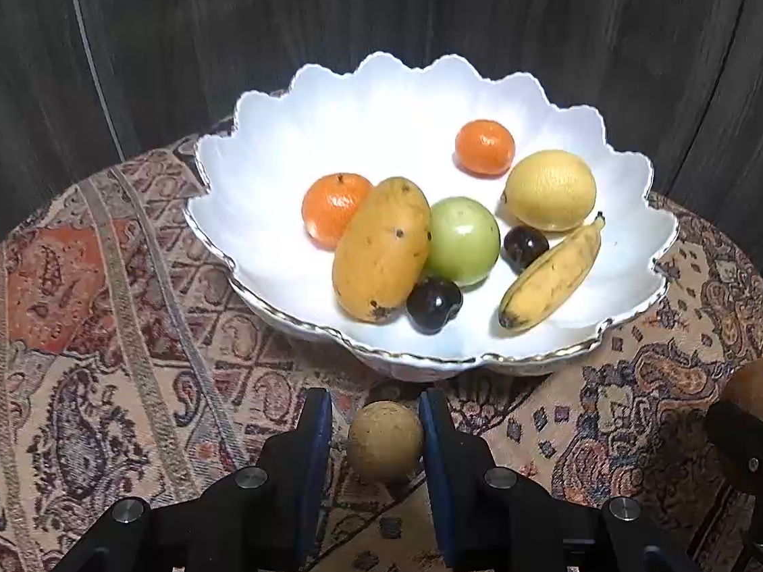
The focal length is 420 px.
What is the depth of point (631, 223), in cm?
22.2
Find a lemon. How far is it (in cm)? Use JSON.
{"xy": [549, 191], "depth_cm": 23.1}
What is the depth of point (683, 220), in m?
0.295
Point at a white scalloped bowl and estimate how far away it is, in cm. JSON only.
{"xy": [381, 121], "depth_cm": 31.2}
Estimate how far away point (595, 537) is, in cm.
6.2
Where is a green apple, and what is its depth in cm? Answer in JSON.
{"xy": [464, 252], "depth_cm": 20.9}
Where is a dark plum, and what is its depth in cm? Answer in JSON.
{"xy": [433, 301], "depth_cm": 20.3}
